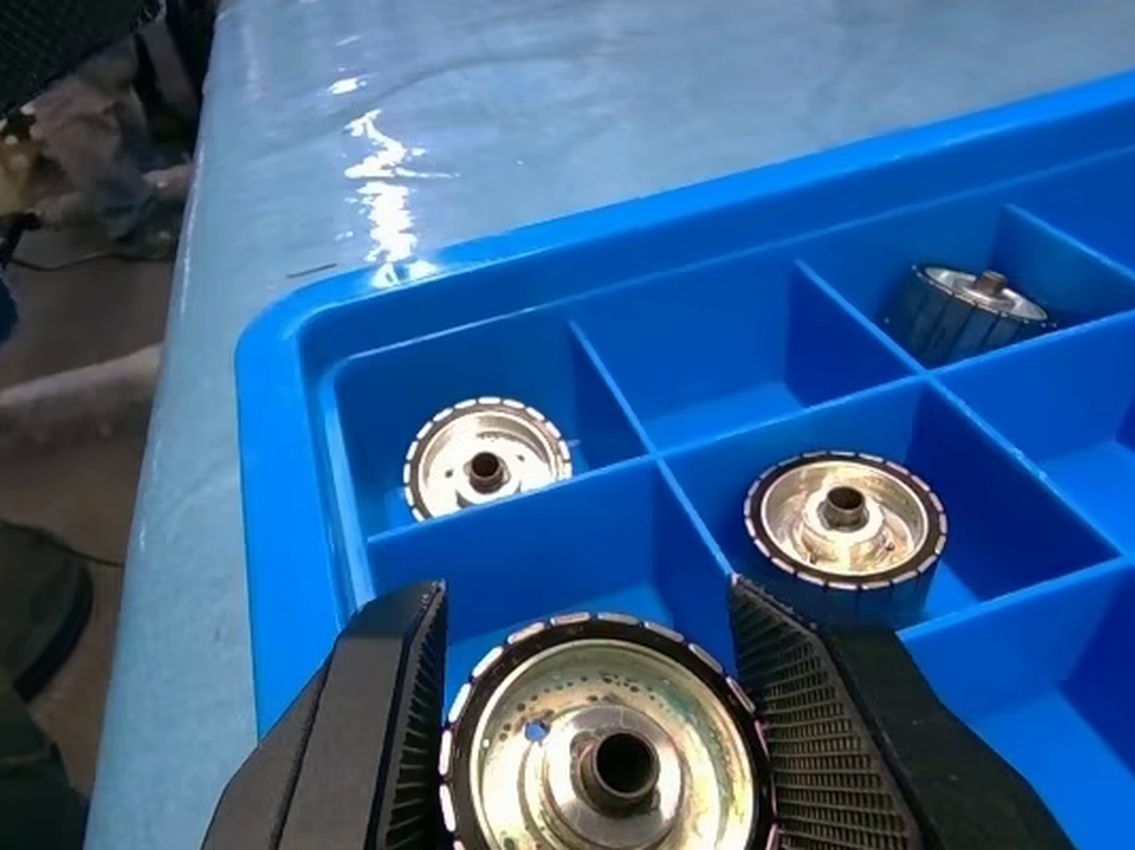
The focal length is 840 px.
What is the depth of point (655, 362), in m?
0.19
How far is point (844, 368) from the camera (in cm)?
18.4
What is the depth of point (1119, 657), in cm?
13.5
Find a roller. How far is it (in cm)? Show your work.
Location: (606, 787)
Opposite edges: (446, 814), (765, 768)
Size in pixels = sqrt((765 - 446)^2 + (814 - 768)^2) = 322 px
Actual size ≈ 3.6 cm
Distance = focal length * actual size / size in pixels = 840 * 3.6 / 322 = 9.4 cm
